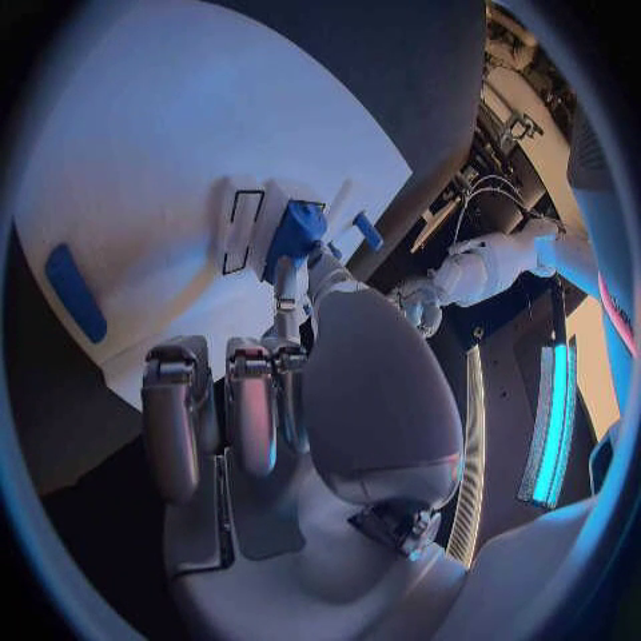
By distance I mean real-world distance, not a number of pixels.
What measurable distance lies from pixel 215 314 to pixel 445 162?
51.6 centimetres

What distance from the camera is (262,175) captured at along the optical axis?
0.10 metres

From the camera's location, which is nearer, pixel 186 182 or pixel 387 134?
pixel 186 182

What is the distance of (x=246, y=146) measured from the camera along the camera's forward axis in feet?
0.25

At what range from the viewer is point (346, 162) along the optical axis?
0.14 m

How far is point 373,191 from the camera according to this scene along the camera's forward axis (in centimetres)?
20.8

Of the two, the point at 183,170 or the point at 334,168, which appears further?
the point at 334,168

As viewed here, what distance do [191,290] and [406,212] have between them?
48.4 cm

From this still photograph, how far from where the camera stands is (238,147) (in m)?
0.07

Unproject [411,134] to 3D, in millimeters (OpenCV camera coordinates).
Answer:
(115, -181, 156)

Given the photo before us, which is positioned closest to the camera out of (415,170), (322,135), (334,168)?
(322,135)

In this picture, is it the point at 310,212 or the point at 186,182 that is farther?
the point at 310,212

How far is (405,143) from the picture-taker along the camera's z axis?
165 millimetres

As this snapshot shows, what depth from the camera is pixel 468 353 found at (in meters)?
2.16

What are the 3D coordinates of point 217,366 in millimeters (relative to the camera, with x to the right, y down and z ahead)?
(-164, 62, 264)

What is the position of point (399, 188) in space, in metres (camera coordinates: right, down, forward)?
(0.140, -0.176, 0.255)

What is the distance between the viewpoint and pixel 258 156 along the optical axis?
0.285 ft

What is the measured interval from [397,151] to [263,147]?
0.568 feet

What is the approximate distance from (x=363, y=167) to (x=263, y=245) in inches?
4.93

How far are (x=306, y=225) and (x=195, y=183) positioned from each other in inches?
2.81

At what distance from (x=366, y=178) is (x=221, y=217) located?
160 mm

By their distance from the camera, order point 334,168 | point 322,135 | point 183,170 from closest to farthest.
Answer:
point 183,170
point 322,135
point 334,168

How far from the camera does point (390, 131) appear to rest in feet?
0.45
